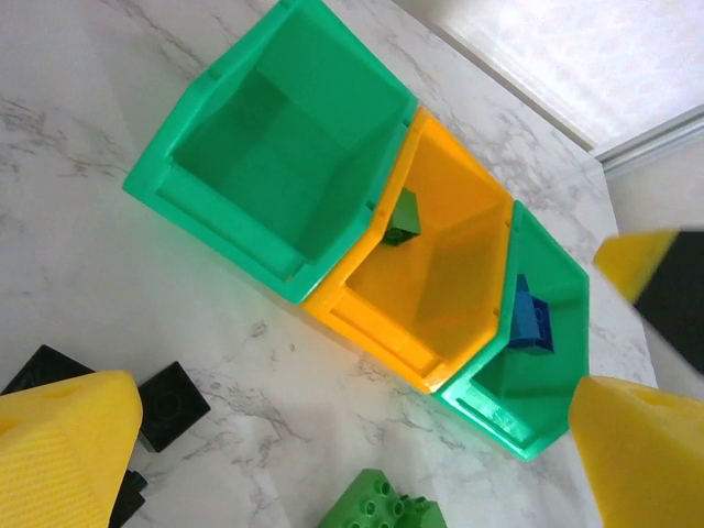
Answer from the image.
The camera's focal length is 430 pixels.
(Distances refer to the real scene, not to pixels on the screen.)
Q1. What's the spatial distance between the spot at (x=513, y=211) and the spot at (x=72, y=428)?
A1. Approximately 35.5 cm

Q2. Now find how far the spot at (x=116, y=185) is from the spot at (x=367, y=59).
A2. Approximately 19.1 cm

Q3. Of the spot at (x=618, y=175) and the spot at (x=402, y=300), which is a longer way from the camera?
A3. The spot at (x=618, y=175)

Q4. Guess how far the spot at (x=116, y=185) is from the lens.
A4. Approximately 25.3 cm

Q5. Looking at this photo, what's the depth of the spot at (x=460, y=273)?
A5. Approximately 35.6 cm

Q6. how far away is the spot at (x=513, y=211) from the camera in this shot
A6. Approximately 36.7 cm

